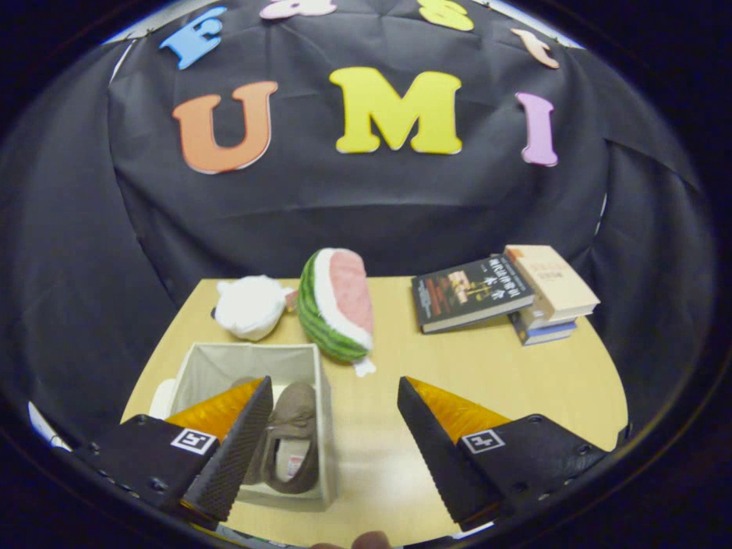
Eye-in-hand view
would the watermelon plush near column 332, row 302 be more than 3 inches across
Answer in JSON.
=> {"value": true}
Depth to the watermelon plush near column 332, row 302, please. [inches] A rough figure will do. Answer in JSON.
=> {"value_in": 17}
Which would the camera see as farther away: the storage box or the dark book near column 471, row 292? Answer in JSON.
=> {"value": "dark book"}
